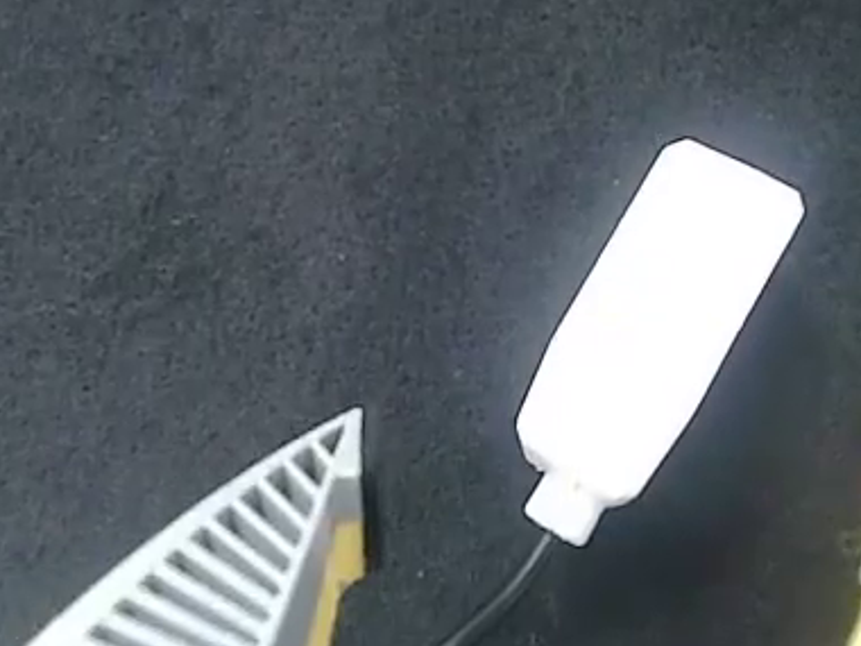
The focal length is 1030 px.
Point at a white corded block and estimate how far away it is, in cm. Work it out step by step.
Position in the image: (642, 341)
Endpoints: (539, 523), (743, 164)
Apparent size = √((743 - 539)² + (523 - 164)²) = 413 px
True size ≈ 5.5 cm
Distance = focal length · true size / apparent size = 1030 · 5.5 / 413 = 13.7 cm
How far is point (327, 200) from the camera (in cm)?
17.6
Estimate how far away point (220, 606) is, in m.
0.094
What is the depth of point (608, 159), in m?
0.171
